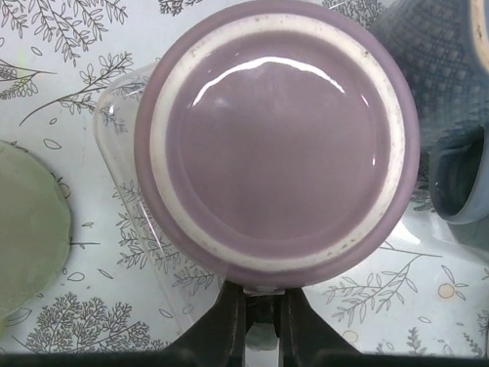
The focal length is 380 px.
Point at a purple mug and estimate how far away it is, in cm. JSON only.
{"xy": [274, 142], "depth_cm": 10.6}
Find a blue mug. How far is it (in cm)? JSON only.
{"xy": [484, 84], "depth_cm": 10.6}
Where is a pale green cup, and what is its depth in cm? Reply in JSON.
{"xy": [0, 239], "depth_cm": 13.1}
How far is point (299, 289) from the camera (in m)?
0.124
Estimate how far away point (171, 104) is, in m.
0.102
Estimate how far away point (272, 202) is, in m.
0.107
